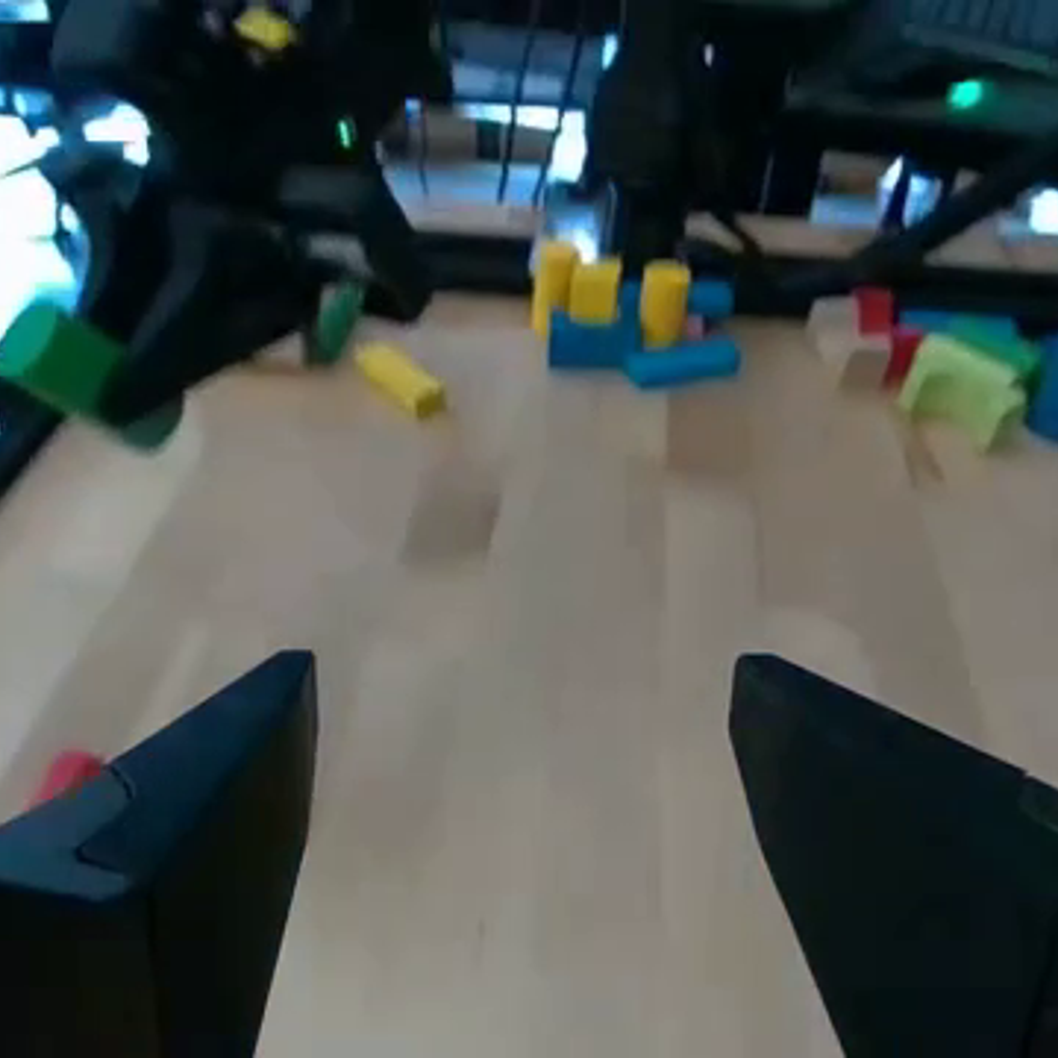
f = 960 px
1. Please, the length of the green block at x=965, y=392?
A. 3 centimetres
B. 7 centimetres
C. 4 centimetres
B
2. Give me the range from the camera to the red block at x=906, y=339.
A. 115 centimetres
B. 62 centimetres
B
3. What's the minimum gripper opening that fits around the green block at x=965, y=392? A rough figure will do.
4 centimetres
